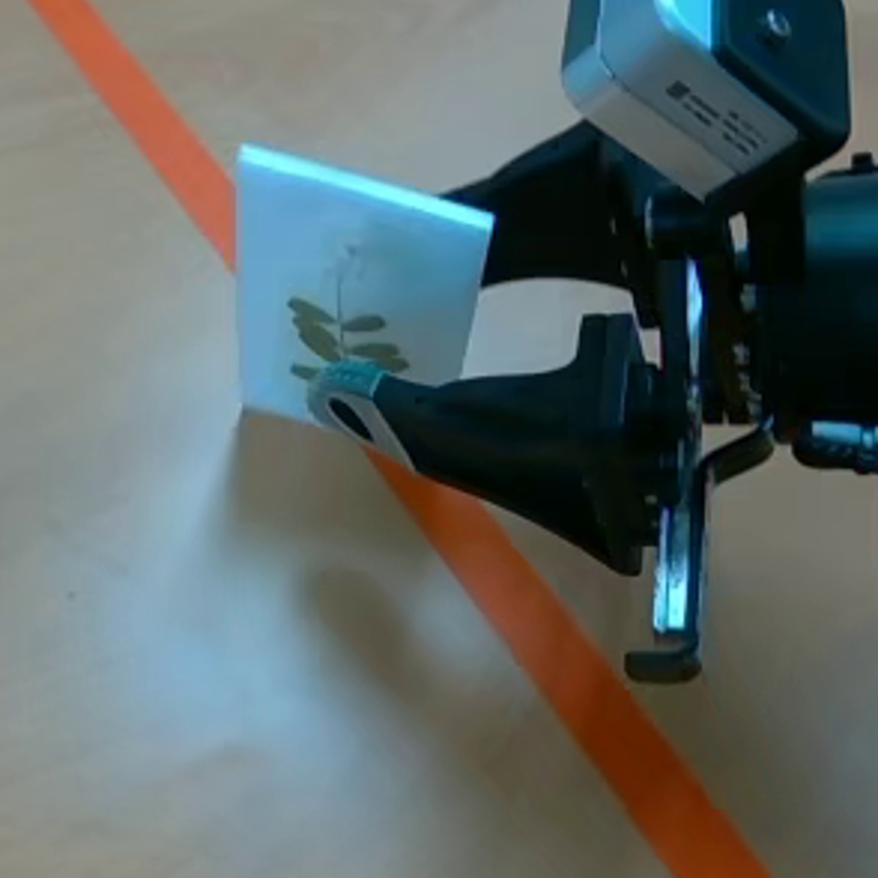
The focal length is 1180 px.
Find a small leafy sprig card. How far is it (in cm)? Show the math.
Location: (356, 267)
Endpoints: (236, 275), (471, 322)
Apparent size = sqrt((471 - 236)^2 + (322 - 275)^2) = 240 px
Actual size ≈ 5.8 cm
Depth = focal length * actual size / apparent size = 1180 * 5.8 / 240 = 28.5 cm
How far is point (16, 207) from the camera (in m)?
0.37
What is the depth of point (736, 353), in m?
0.23
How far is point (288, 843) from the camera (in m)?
0.27
